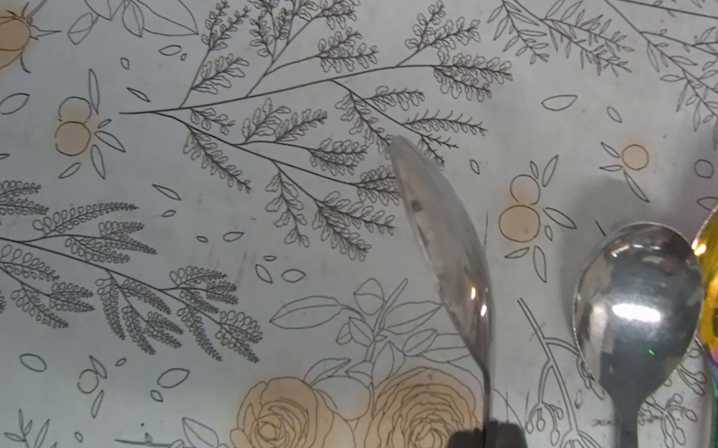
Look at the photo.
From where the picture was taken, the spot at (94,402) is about 16 centimetres away.
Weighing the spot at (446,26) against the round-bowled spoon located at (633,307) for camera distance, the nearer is the round-bowled spoon located at (633,307).
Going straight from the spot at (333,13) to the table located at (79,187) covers 9 centimetres.
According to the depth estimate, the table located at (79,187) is 17 centimetres from the camera.
